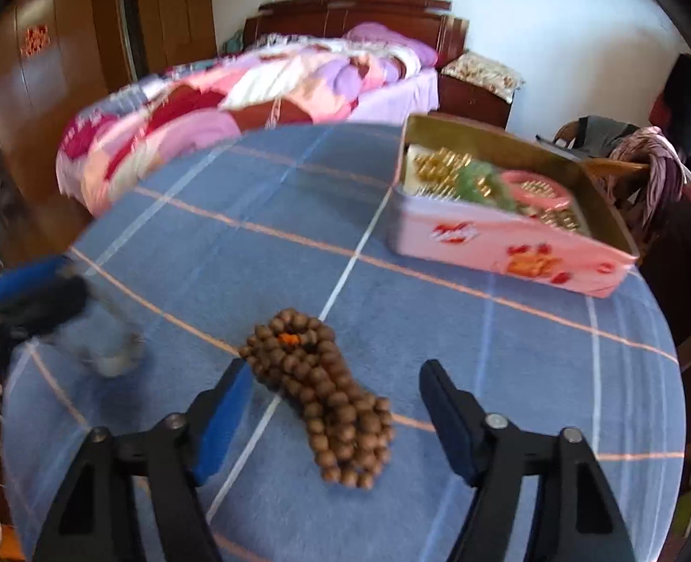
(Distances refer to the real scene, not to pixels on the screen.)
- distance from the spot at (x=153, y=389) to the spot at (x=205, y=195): 0.162 metres
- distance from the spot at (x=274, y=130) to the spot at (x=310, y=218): 0.158 metres
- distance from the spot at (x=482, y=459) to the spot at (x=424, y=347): 0.083 metres
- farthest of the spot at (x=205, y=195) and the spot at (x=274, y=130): The spot at (x=274, y=130)
